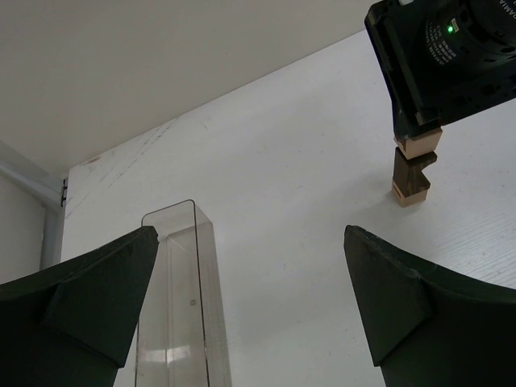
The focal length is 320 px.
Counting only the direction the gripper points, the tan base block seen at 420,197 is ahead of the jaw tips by 15 cm.
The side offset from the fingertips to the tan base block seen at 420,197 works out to 19 cm to the right.
